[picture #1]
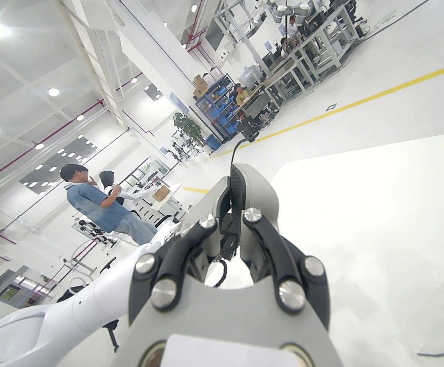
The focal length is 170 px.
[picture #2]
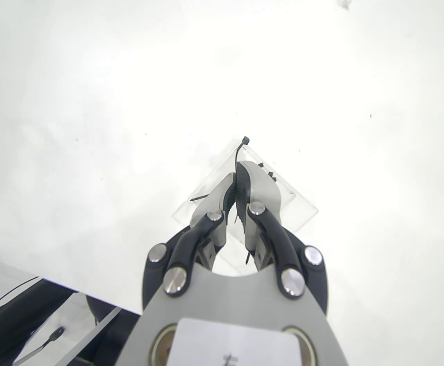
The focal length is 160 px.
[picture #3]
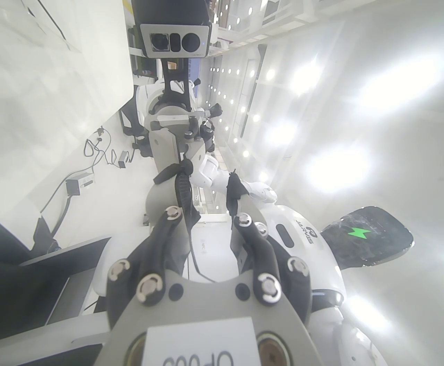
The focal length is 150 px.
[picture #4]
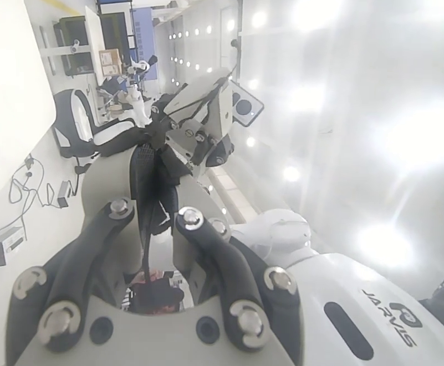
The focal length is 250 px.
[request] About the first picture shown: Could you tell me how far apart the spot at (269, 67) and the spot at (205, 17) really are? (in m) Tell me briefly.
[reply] Just about 3.75 m.
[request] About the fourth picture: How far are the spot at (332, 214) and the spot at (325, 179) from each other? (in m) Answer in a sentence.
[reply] It's about 0.60 m.
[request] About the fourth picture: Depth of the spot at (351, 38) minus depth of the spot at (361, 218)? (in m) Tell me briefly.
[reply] Just about -0.59 m.
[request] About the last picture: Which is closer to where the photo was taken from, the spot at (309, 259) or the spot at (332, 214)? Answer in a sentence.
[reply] The spot at (309, 259) is closer.
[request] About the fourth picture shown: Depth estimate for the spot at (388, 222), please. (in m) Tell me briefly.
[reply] Roughly 4.22 m.
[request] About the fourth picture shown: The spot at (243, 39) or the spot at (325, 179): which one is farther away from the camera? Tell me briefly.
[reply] Probably the spot at (243, 39).
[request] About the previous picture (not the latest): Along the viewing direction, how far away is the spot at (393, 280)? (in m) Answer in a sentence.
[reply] The depth is 2.39 m.
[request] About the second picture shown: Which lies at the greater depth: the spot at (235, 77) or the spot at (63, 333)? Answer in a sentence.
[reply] I'd go with the spot at (63, 333).
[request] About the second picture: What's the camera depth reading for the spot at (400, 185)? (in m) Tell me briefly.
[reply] Roughly 0.17 m from the viewpoint.
